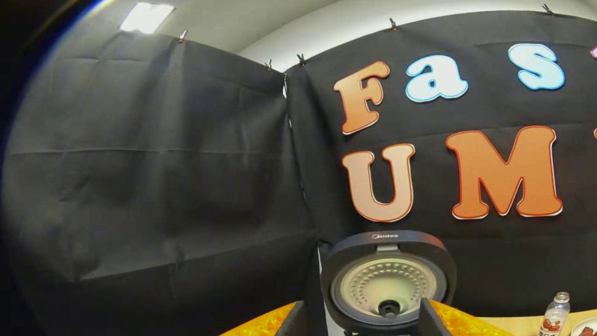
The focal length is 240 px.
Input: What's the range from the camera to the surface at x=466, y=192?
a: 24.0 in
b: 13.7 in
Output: a
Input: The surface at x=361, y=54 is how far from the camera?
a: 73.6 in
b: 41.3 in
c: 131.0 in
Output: b
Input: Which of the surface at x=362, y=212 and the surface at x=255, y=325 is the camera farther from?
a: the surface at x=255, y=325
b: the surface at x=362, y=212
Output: b
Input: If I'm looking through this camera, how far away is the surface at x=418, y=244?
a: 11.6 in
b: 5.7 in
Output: a
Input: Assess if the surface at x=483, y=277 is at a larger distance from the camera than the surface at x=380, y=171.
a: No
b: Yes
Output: a
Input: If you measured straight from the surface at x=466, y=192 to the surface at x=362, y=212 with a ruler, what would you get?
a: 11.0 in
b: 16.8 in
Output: b
